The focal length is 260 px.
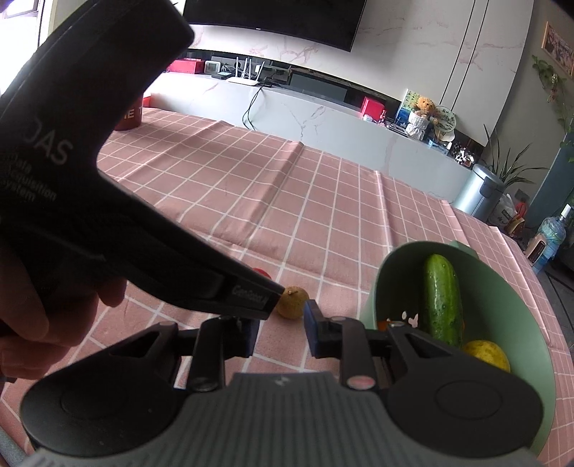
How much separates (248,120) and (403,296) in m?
1.626

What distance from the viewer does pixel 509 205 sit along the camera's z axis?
1517 millimetres

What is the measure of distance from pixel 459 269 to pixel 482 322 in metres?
0.063

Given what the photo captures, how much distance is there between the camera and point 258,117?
5.087 ft

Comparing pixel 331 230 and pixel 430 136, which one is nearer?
pixel 331 230

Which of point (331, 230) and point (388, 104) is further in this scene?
point (388, 104)

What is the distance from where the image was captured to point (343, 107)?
1.552 meters

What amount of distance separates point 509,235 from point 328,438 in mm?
2405

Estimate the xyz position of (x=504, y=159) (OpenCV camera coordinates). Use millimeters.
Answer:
(1658, -616, 1429)

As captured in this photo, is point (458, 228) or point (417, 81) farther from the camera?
point (417, 81)

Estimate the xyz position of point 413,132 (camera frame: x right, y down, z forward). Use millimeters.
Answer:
(845, -705, 1491)

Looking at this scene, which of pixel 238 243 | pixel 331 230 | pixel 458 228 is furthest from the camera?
pixel 458 228

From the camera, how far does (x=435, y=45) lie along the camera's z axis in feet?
3.870

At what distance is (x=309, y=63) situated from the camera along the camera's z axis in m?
1.489

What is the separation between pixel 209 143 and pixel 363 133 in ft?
4.303

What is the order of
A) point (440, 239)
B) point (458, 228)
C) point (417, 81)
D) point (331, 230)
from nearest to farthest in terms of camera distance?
point (331, 230)
point (440, 239)
point (458, 228)
point (417, 81)

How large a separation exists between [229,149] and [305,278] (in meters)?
0.275

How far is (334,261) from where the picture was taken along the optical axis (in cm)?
27.0

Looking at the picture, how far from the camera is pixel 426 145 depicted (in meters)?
1.460

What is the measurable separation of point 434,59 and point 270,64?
3.659 feet

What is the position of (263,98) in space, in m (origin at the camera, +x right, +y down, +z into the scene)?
(-0.119, -0.873, 1.471)

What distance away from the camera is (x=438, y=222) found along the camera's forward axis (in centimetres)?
41.8

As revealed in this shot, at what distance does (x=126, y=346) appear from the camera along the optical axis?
0.067 metres
